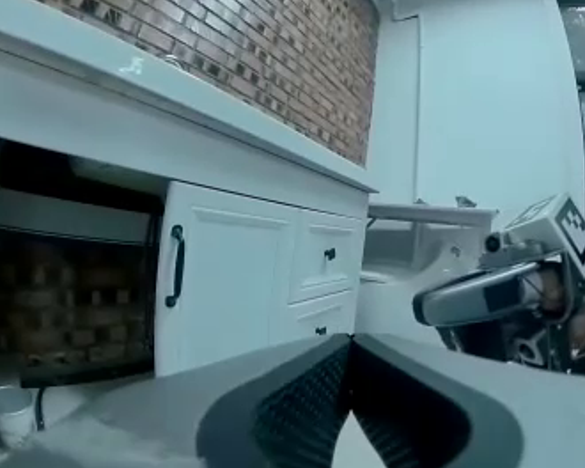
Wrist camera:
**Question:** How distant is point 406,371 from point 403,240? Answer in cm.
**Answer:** Roughly 134.0 cm in a straight line.

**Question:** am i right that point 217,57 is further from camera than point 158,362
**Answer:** yes

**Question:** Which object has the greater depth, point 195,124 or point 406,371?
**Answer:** That's point 195,124.

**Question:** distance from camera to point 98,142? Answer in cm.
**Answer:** 30.4 cm.

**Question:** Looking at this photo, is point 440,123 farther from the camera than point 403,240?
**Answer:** yes

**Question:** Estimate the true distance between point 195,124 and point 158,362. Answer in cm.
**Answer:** I get 38.3 cm.

